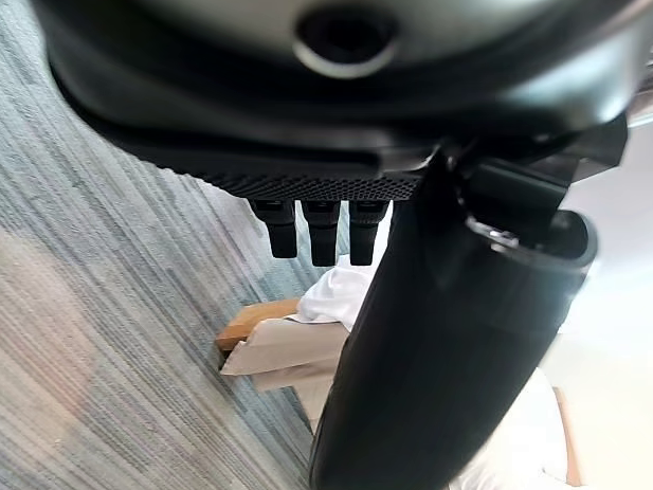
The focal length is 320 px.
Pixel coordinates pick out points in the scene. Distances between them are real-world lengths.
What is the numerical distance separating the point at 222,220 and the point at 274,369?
1.239 ft

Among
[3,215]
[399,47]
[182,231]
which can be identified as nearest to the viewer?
[399,47]

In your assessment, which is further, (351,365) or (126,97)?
(351,365)

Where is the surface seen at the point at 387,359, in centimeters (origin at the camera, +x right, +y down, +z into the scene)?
(1.4, 2.5, 6.9)

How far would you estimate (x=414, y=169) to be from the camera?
0.067m

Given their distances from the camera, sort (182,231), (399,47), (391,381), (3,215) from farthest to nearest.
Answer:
(182,231)
(3,215)
(391,381)
(399,47)

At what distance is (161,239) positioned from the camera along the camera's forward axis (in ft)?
2.180

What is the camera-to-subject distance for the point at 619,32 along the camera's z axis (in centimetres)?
4.2

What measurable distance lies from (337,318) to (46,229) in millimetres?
472

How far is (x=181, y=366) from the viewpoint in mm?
654

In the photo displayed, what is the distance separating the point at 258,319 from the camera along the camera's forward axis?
70.4cm

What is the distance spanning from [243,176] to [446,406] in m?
0.068

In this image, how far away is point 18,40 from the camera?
20.36 inches

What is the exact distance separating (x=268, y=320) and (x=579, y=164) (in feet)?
2.046

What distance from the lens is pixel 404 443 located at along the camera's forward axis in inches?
2.80

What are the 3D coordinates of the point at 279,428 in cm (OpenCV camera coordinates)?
(-12.5, 49.3, 84.7)

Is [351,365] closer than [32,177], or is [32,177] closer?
[351,365]

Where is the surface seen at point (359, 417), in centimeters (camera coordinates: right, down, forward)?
(0.8, 4.1, 7.4)

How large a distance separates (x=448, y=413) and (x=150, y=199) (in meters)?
0.714

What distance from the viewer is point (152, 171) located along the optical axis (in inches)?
26.46

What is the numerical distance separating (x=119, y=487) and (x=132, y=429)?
8.8 centimetres

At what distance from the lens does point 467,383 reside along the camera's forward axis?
2.49 inches

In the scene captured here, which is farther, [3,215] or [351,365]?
[3,215]
